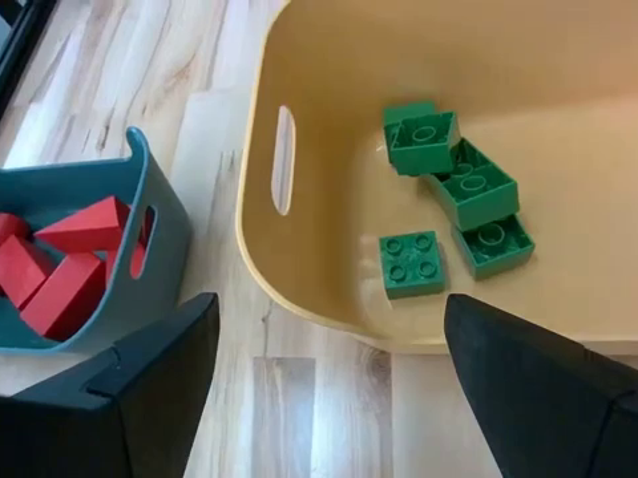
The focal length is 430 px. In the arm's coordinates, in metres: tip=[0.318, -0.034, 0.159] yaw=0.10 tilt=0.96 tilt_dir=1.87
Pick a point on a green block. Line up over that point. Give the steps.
Green block: at (414, 272)
Going straight down, the gripper lands at: (390, 425)
Gap right in the image ≈ 0.025 m
Gap up in the image ≈ 0.075 m
Image right, in the arm's axes = (cos(yaw), sin(yaw)) = (cos(0.10), sin(0.10)) = (0.995, 0.100)
Image up, in the arm's axes = (-sin(yaw), cos(yaw)) = (-0.100, 0.995)
Move = gap right · image right + gap up · image up = 0.025 · (0.995, 0.100) + 0.075 · (-0.100, 0.995) = (0.017, 0.077) m
Target = tip + move = (0.318, -0.034) + (0.017, 0.077) = (0.335, 0.043) m
Distance to move = √(0.017² + 0.077²) = 0.079 m
Lined up already (within 0.02 m)? 0.079 ≥ 0.02, so no
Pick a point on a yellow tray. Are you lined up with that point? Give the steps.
Yellow tray: at (576, 81)
Going straight down, the gripper lands at: (390, 425)
Gap right in the image ≈ 0.139 m
Gap up in the image ≈ 0.181 m
Image right, in the arm's axes = (cos(yaw), sin(yaw)) = (cos(0.10), sin(0.10)) = (0.995, 0.100)
Image up, in the arm's axes = (-sin(yaw), cos(yaw)) = (-0.100, 0.995)
Move = gap right · image right + gap up · image up = 0.139 · (0.995, 0.100) + 0.181 · (-0.100, 0.995) = (0.120, 0.194) m
Target = tip + move = (0.318, -0.034) + (0.120, 0.194) = (0.438, 0.160) m
Distance to move = √(0.120² + 0.194²) = 0.228 m
Lined up (within 0.02 m)? 0.228 ≥ 0.02, so no
